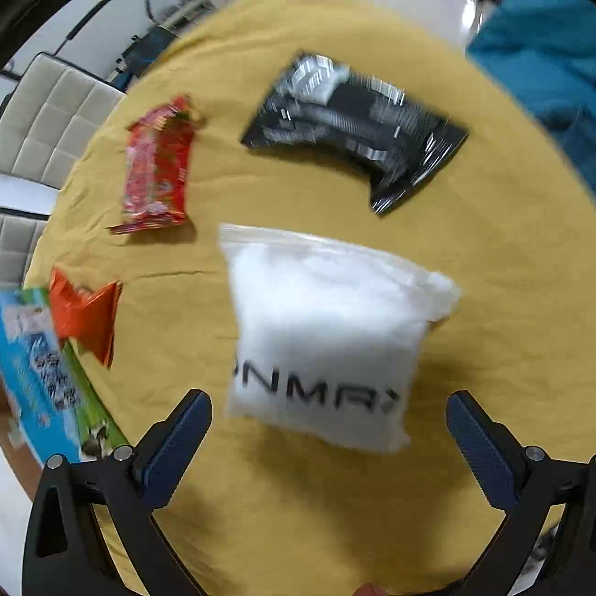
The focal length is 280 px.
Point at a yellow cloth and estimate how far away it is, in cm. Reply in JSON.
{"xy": [514, 367], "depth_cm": 15.8}
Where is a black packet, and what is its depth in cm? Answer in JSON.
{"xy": [353, 129], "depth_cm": 14.6}
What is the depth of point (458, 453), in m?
0.174
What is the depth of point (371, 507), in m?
0.190
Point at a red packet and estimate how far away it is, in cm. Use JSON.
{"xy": [158, 168], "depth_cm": 16.6}
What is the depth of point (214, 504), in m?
0.214
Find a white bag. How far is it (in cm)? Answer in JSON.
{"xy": [326, 330], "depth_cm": 12.6}
